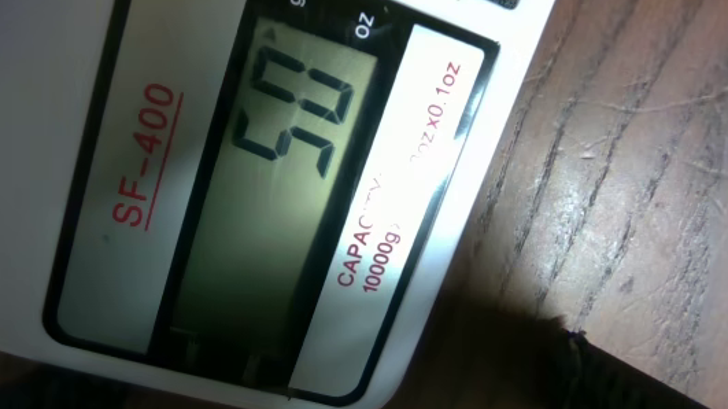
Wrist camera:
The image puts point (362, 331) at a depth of 3.2 inches.
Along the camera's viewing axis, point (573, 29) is 3.4 inches out.
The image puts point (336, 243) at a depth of 3.0 inches.
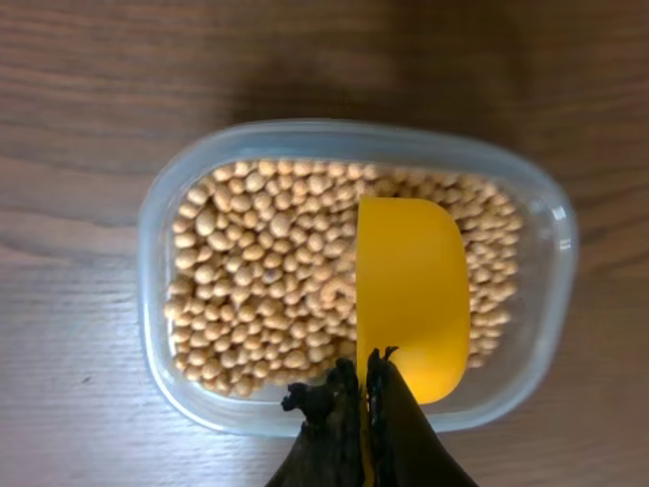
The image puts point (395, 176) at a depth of 6.6 inches.
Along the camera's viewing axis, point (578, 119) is 8.8 inches out.
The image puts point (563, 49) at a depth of 8.3 inches.
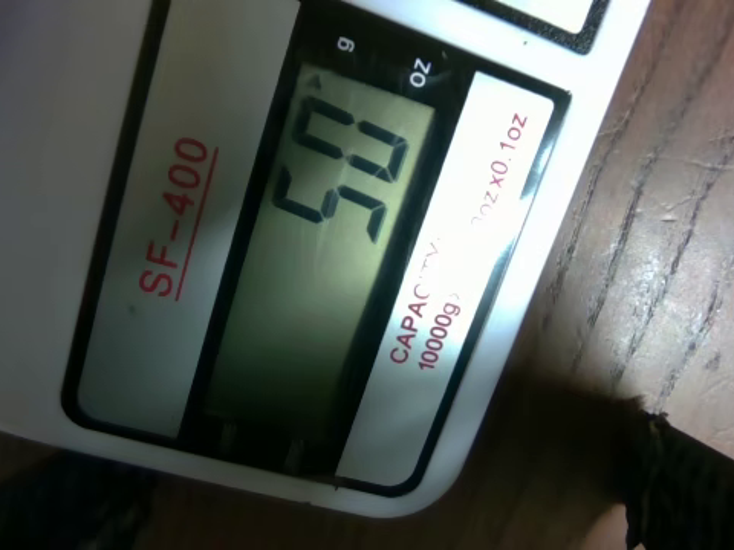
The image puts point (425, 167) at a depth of 2.8 inches.
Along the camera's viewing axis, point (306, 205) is 2.8 inches out.
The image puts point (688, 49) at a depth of 3.2 inches.
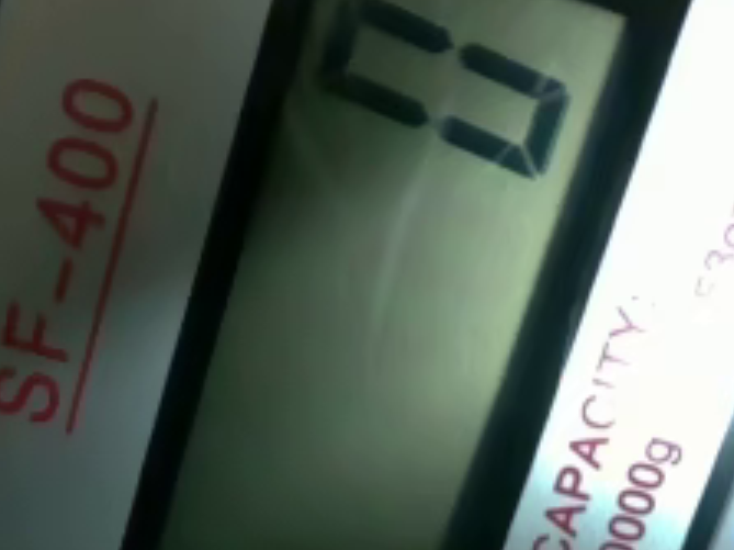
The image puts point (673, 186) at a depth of 2.8 inches.
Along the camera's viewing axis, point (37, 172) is 2.9 inches out.
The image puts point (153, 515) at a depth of 3.0 inches.
